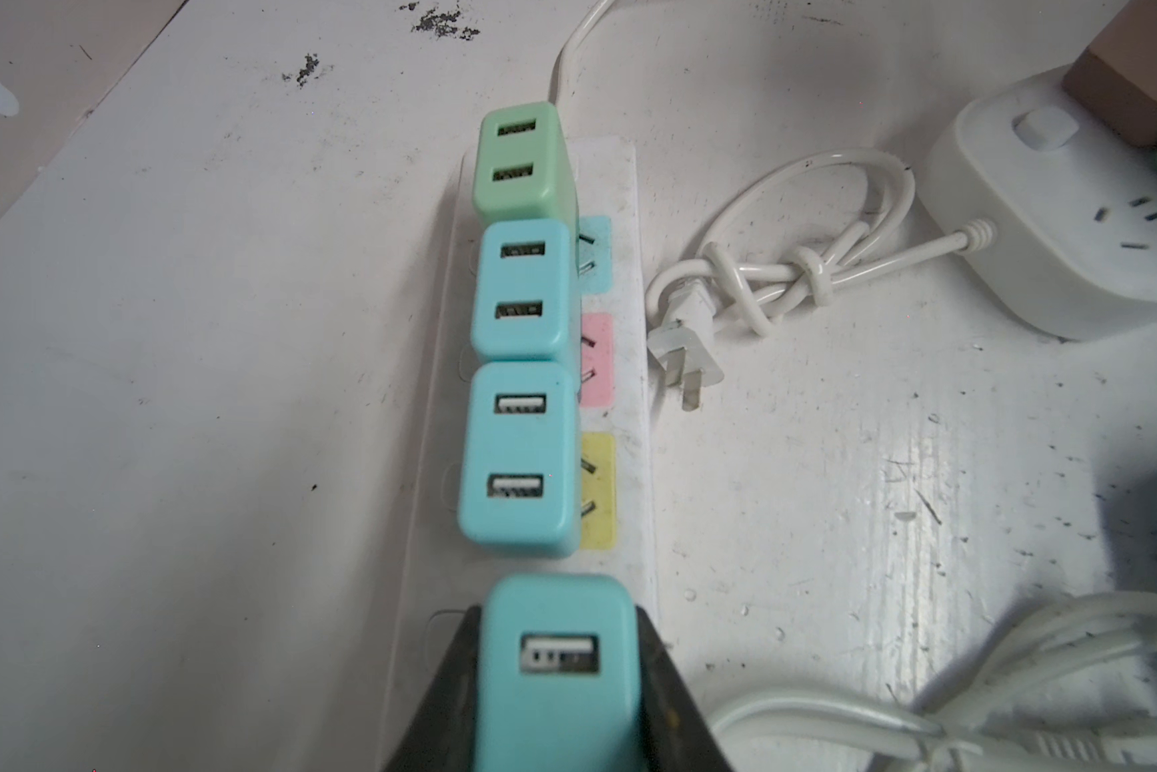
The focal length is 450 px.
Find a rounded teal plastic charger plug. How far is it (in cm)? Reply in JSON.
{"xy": [551, 671], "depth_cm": 7.1}
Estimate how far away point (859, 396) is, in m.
0.172
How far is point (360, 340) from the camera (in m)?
0.208
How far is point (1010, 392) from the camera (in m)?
0.166
